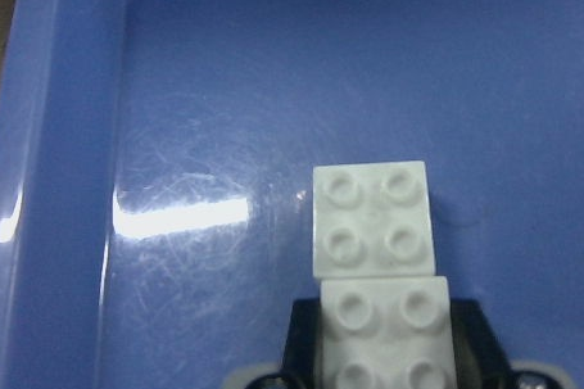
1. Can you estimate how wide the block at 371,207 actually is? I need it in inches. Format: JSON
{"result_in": 1.2}
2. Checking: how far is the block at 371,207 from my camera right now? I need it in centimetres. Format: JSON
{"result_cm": 16.4}
